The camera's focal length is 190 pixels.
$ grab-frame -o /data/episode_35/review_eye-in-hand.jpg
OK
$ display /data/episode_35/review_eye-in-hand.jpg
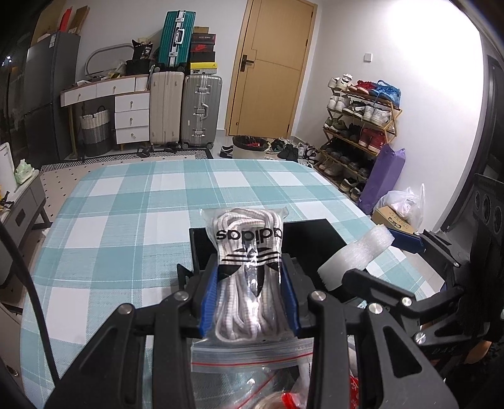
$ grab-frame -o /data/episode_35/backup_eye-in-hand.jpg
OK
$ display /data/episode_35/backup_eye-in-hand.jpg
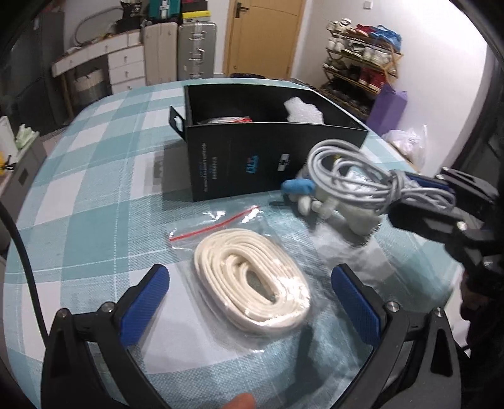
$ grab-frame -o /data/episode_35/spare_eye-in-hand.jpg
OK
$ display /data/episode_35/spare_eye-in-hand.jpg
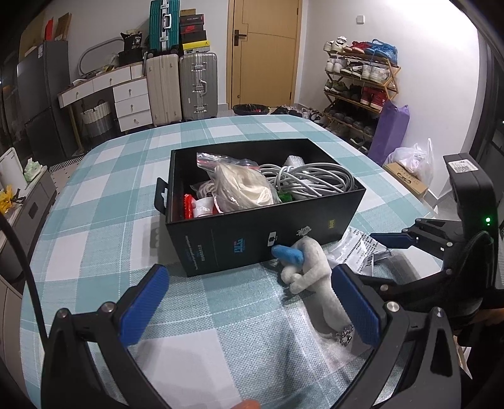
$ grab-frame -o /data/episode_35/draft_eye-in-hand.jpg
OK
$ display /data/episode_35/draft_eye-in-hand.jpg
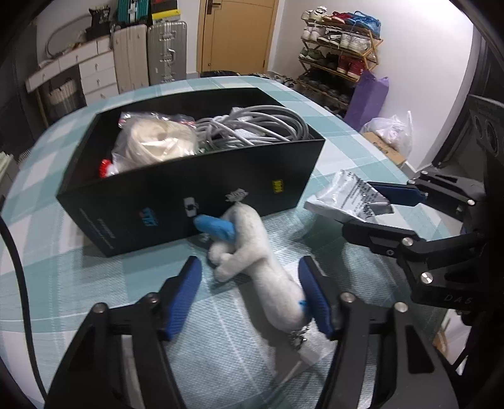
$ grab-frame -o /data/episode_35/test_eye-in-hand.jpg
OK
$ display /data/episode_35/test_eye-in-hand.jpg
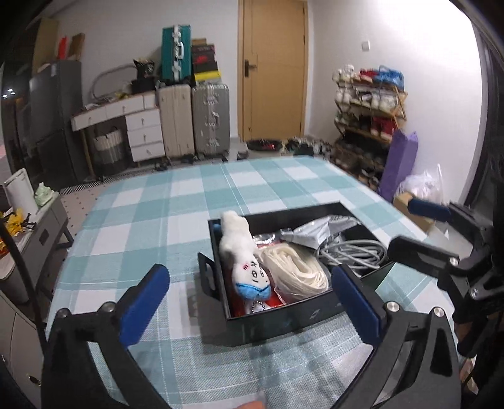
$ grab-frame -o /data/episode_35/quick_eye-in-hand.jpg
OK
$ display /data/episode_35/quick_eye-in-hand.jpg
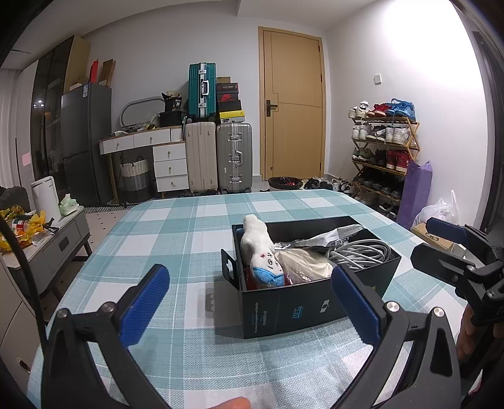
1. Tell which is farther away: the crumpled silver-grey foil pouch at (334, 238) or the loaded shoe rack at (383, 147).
The loaded shoe rack.
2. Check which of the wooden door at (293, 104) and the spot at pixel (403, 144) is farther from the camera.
The wooden door at (293, 104).
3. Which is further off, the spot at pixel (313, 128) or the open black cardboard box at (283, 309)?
The spot at pixel (313, 128).
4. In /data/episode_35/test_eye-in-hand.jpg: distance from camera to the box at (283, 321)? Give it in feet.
0.5 feet.
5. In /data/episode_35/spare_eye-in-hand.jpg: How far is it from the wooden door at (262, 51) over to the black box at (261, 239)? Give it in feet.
8.2 feet.
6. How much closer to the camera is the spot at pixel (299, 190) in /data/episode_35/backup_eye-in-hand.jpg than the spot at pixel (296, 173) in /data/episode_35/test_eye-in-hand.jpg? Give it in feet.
1.1 feet.
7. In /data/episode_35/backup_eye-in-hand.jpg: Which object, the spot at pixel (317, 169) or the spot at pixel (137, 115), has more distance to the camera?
The spot at pixel (137, 115).
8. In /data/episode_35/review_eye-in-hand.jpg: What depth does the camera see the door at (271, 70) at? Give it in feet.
6.2 feet.
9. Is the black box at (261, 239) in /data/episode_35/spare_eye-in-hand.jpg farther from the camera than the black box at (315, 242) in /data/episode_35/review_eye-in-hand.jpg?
No.
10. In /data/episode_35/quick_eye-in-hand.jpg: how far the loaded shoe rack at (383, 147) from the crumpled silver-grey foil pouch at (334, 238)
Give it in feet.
5.6 feet.
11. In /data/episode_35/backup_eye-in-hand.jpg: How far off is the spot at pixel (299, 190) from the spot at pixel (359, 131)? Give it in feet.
0.3 feet.
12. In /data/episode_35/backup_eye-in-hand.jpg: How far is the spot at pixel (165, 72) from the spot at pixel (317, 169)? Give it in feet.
6.2 feet.
